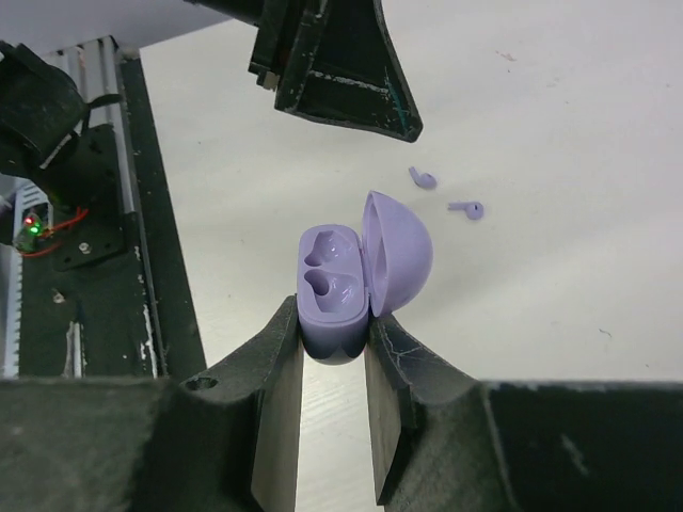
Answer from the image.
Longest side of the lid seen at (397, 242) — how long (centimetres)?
roughly 3.1 centimeters
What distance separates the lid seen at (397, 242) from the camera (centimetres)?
roughly 11.2 centimeters
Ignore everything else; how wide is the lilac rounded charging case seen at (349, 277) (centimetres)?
roughly 4.5 centimeters
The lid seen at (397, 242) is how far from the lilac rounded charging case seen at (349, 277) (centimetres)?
roughly 2.0 centimeters
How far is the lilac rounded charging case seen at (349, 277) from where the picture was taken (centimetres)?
roughly 12.4 centimeters
